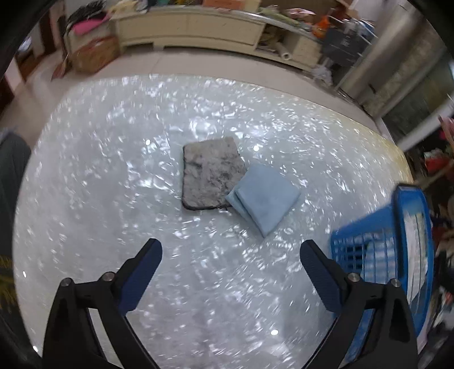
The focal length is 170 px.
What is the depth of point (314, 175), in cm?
25.1
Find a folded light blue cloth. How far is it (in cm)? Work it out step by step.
Pixel: (265, 197)
Edges: (240, 179), (285, 215)
Apparent size = √((285 - 240)² + (215 - 179)²) = 58 px
True size ≈ 7.3 cm
Depth = focal length · true size / apparent size = 170 · 7.3 / 58 = 21.4 cm
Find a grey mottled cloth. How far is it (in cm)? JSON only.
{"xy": [211, 176], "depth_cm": 20.3}
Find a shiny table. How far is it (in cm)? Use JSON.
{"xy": [113, 170], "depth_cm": 18.5}
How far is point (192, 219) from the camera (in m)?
0.189
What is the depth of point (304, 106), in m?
0.314
